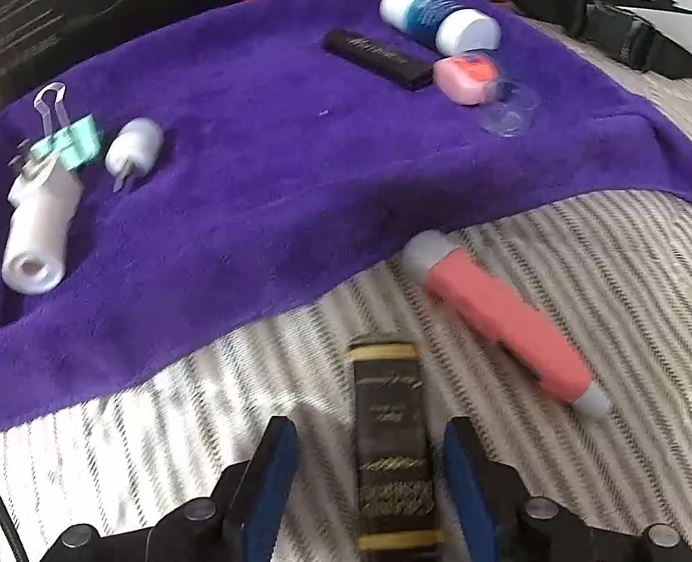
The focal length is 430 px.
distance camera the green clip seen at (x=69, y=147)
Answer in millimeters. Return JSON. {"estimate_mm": 193}
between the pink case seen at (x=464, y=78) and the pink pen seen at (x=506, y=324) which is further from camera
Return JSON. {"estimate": "pink case"}
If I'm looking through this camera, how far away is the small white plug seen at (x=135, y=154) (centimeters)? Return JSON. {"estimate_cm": 17.4}
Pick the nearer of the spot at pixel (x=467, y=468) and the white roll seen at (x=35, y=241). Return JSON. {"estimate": "spot at pixel (x=467, y=468)"}
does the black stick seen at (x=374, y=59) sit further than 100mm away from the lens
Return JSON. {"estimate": true}
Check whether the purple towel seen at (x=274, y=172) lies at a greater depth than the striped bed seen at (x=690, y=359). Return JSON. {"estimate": true}
